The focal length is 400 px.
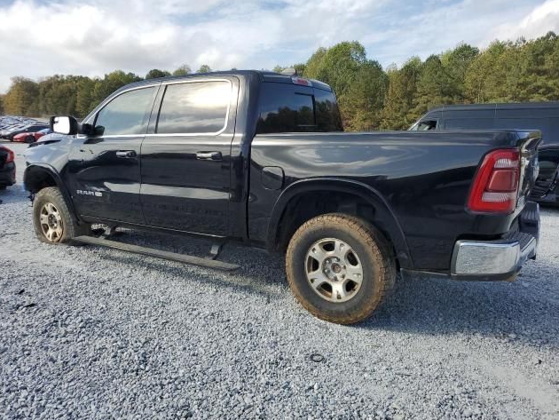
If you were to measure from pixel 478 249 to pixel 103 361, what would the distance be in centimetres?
251

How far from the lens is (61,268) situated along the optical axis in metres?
4.15

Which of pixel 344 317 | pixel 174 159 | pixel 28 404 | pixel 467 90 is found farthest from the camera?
pixel 467 90

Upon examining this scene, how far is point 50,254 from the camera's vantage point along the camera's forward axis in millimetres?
4601

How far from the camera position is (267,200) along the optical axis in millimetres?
3256

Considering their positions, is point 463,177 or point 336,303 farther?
point 336,303

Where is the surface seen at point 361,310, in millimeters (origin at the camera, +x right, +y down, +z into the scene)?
(617, 754, 2978)

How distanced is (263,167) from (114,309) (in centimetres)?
169

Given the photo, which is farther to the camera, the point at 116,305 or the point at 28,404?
the point at 116,305

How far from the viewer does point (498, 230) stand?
256cm

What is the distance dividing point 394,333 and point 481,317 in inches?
33.5

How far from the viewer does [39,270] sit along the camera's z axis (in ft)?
13.4

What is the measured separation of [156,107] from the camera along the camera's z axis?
3.96 meters

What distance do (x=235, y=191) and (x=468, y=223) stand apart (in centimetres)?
181

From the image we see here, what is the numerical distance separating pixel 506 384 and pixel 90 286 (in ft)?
11.3

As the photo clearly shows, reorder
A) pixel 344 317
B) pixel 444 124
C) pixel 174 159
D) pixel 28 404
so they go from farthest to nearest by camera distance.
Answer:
1. pixel 444 124
2. pixel 174 159
3. pixel 344 317
4. pixel 28 404

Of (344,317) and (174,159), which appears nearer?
(344,317)

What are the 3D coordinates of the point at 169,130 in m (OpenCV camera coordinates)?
(-1.07, -0.77, 3.82)

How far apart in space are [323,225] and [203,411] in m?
1.54

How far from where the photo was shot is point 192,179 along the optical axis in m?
3.58

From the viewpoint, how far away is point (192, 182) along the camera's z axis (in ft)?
11.7

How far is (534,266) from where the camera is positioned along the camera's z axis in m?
4.41

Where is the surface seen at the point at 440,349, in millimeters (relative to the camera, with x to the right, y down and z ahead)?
(1143, 989, 2810)
